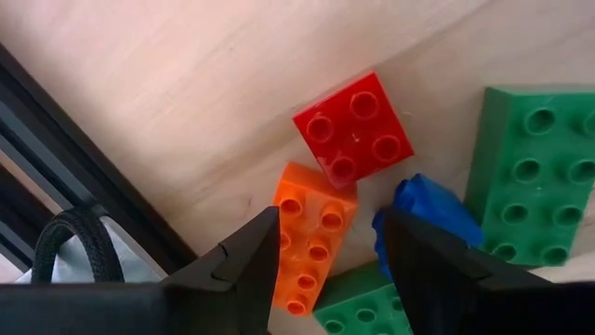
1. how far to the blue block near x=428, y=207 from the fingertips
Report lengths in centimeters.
I'd put it at 3.6 cm.
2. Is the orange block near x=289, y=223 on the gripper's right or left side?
Pretty sure it's left.
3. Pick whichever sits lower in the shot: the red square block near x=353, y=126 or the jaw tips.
The jaw tips are lower in the shot.
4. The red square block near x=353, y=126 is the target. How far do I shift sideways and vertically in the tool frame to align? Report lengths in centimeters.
You'd move 0.8 cm to the right and 3.4 cm up.
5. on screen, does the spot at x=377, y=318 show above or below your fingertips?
In the shot, the spot at x=377, y=318 is below the fingertips.
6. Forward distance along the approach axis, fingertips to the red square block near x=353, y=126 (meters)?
The red square block near x=353, y=126 is 0.006 m ahead.
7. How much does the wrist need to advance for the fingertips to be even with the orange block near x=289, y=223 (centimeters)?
About 1.1 cm along the axis.
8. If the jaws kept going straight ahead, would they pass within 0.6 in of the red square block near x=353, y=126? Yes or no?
No.
